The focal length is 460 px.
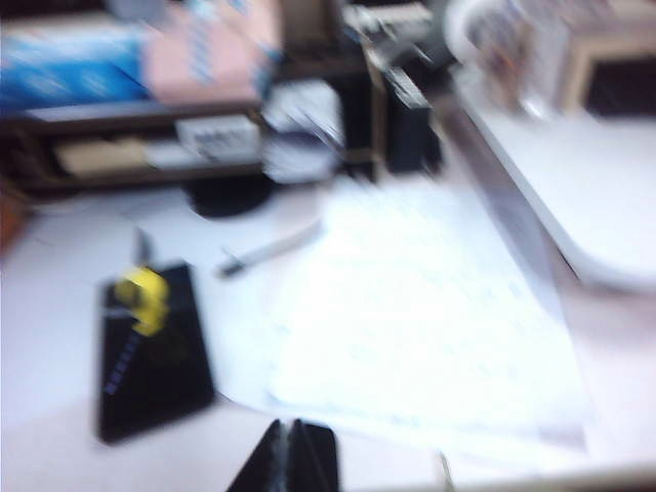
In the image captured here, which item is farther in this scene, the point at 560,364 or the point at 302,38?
the point at 302,38

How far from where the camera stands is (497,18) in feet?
1.675

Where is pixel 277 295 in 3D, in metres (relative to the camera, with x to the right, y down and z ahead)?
(-0.050, 0.045, 0.408)

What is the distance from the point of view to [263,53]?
502 mm

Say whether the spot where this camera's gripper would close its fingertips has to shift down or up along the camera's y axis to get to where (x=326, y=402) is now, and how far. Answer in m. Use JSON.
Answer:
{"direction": "down", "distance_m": 0.070}

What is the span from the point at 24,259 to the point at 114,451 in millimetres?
276

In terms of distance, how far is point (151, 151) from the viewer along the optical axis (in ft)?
1.707

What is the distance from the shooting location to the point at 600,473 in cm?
27.0

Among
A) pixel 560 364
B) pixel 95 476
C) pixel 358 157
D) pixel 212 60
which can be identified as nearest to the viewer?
pixel 95 476

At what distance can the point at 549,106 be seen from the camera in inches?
20.38

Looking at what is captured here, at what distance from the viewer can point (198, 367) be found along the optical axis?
0.340 metres

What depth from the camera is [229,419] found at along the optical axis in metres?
0.316

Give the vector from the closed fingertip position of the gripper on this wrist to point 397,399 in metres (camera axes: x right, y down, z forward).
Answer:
(0.052, 0.068, 0.221)

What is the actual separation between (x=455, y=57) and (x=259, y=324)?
0.439m

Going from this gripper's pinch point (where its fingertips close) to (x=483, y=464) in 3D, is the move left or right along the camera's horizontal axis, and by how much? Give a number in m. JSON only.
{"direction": "right", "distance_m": 0.098}

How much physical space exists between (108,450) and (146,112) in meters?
0.322

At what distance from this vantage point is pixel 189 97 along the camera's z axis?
46.6 centimetres

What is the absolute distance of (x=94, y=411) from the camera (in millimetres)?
329

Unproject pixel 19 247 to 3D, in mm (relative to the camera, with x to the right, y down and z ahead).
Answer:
(-335, 3, 499)

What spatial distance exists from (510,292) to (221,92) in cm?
33.0

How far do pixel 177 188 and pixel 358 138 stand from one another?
0.752 feet

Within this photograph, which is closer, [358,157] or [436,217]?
[436,217]

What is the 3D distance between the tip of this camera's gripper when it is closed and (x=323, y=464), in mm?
212

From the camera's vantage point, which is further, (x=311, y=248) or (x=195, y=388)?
(x=311, y=248)

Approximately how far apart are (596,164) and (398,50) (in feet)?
1.284

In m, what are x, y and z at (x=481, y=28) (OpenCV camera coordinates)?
(0.169, -0.249, 0.538)

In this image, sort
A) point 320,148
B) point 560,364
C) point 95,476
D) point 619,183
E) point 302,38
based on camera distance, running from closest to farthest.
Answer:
point 95,476 → point 560,364 → point 619,183 → point 320,148 → point 302,38
